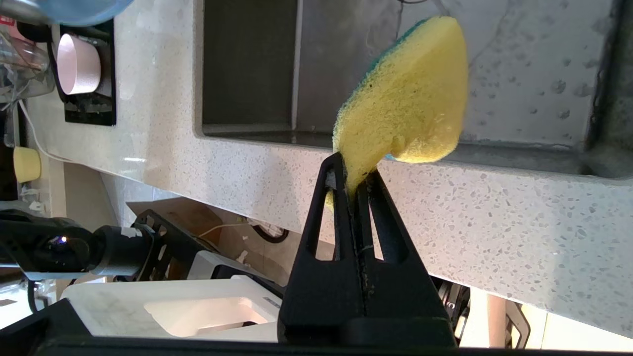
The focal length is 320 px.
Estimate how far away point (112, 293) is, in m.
0.294
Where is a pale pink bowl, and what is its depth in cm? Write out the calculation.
Location: (77, 56)
Opposite edges: (77, 38), (80, 93)
Size in the image = √((80 - 77)² + (93 - 38)²) = 55 px
Real size ≈ 10.9 cm
Depth = focal length · real size / size in the image = 320 · 10.9 / 55 = 63.4 cm
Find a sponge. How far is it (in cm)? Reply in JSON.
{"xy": [401, 114], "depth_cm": 12.0}
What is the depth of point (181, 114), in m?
0.510
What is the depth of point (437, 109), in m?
0.124
